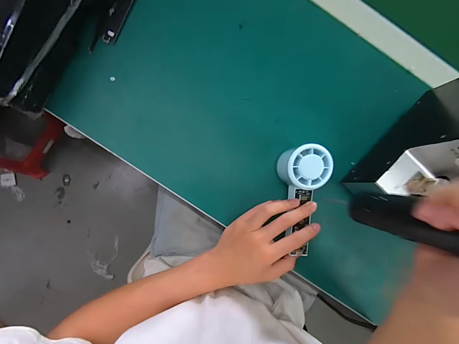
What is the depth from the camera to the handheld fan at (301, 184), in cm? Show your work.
Edges: (306, 143), (306, 256)
True size across the line of sight ≈ 15.6 cm
Size in pixels = 256 - 143 = 113 px
Focal length ≈ 240 px
Depth = focal length × true size / size in pixels = 240 × 15.6 / 113 = 33.1 cm
